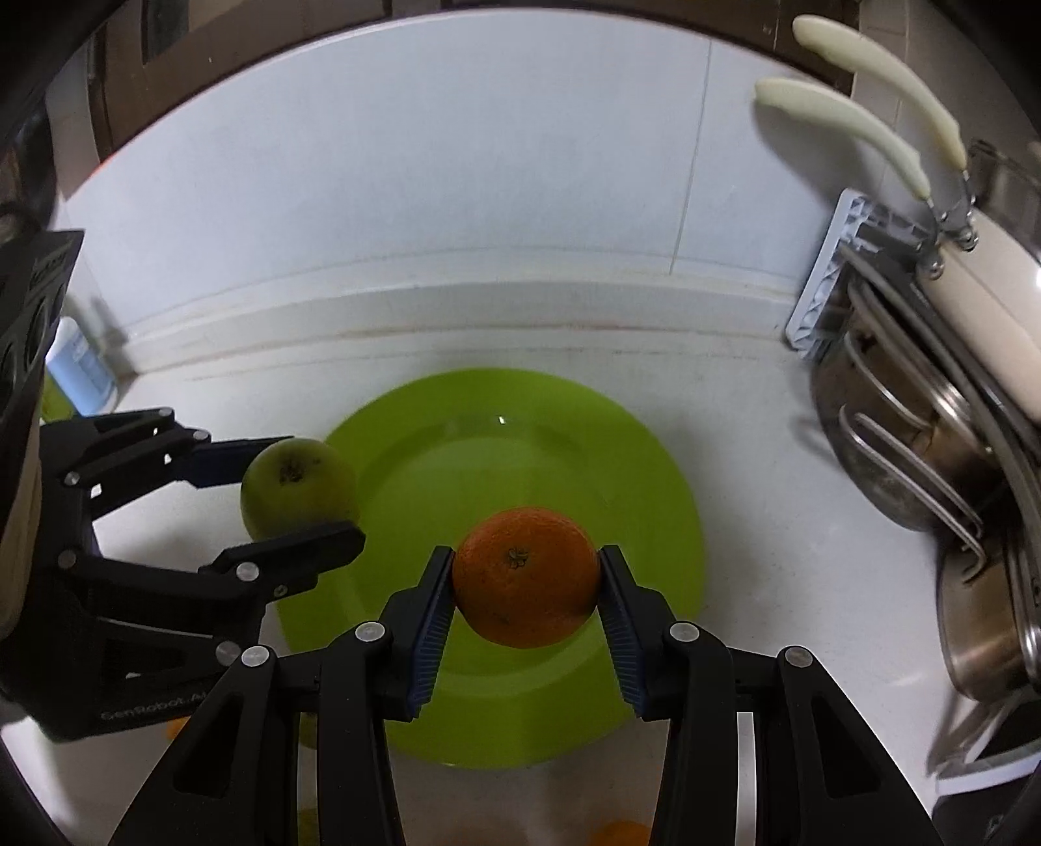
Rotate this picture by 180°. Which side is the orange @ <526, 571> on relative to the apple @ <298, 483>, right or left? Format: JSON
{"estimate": "left"}
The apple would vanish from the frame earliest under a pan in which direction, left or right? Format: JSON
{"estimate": "right"}
